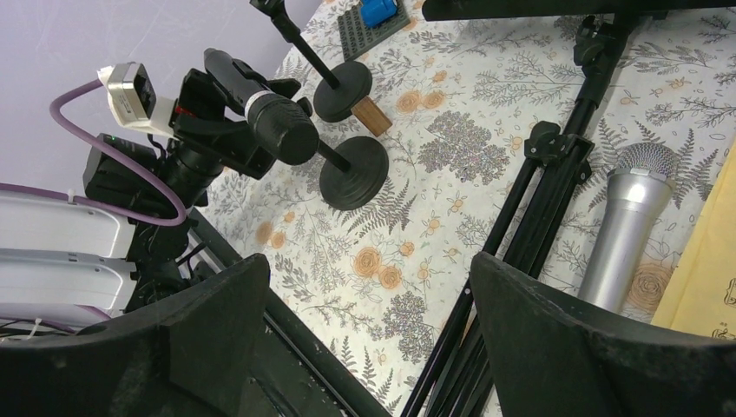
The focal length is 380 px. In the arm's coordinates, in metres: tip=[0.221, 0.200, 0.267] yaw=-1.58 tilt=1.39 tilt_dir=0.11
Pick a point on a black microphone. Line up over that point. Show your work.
Black microphone: pixel (282, 126)
Spot straight below the gripper: (526, 341)
Gap right in the image: about -0.101 m
Gap up in the image: about 0.137 m
Image right, in the arm's axes = (cos(yaw), sin(yaw)) = (cos(-1.58), sin(-1.58)) = (-0.009, -1.000)
Image up, in the arm's axes = (-sin(yaw), cos(yaw)) = (1.000, -0.009)
Move = gap right * image right + gap up * image up = -0.101 * (-0.009, -1.000) + 0.137 * (1.000, -0.009) = (0.138, 0.100) m
Goal = tip + move = (0.221, 0.200) + (0.138, 0.100) = (0.359, 0.300) m
Distance to move = sqrt(0.138^2 + 0.100^2) = 0.170 m
Lined up to begin with (within 0.02 m)? 0.170 >= 0.02, so no
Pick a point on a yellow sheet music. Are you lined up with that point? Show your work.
Yellow sheet music: pixel (696, 310)
Spot straight below the gripper: (526, 341)
Gap right in the image: about 0.129 m
Gap up in the image: about 0.012 m
Image right, in the arm's axes = (cos(yaw), sin(yaw)) = (cos(-1.58), sin(-1.58)) = (-0.009, -1.000)
Image up, in the arm's axes = (-sin(yaw), cos(yaw)) = (1.000, -0.009)
Move = gap right * image right + gap up * image up = 0.129 * (-0.009, -1.000) + 0.012 * (1.000, -0.009) = (0.011, -0.129) m
Goal = tip + move = (0.221, 0.200) + (0.011, -0.129) = (0.232, 0.071) m
Distance to move = sqrt(0.011^2 + (-0.129)^2) = 0.129 m
Lined up (within 0.02 m)? 0.129 >= 0.02, so no
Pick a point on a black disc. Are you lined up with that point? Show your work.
Black disc: pixel (348, 188)
Spot straight below the gripper: (526, 341)
Gap right in the image: about -0.193 m
Gap up in the image: about 0.216 m
Image right, in the arm's axes = (cos(yaw), sin(yaw)) = (cos(-1.58), sin(-1.58)) = (-0.009, -1.000)
Image up, in the arm's axes = (-sin(yaw), cos(yaw)) = (1.000, -0.009)
Move = gap right * image right + gap up * image up = -0.193 * (-0.009, -1.000) + 0.216 * (1.000, -0.009) = (0.218, 0.191) m
Goal = tip + move = (0.221, 0.200) + (0.218, 0.191) = (0.439, 0.391) m
Distance to move = sqrt(0.218^2 + 0.191^2) = 0.290 m
Lined up (within 0.02 m)? 0.290 >= 0.02, so no
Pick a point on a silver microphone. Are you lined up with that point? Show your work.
Silver microphone: pixel (642, 175)
Spot straight below the gripper: (526, 341)
Gap right in the image: about 0.123 m
Gap up in the image: about 0.112 m
Image right, in the arm's axes = (cos(yaw), sin(yaw)) = (cos(-1.58), sin(-1.58)) = (-0.009, -1.000)
Image up, in the arm's axes = (-sin(yaw), cos(yaw)) = (1.000, -0.009)
Move = gap right * image right + gap up * image up = 0.123 * (-0.009, -1.000) + 0.112 * (1.000, -0.009) = (0.111, -0.124) m
Goal = tip + move = (0.221, 0.200) + (0.111, -0.124) = (0.332, 0.076) m
Distance to move = sqrt(0.111^2 + (-0.124)^2) = 0.166 m
Lined up (within 0.02 m)? 0.166 >= 0.02, so no
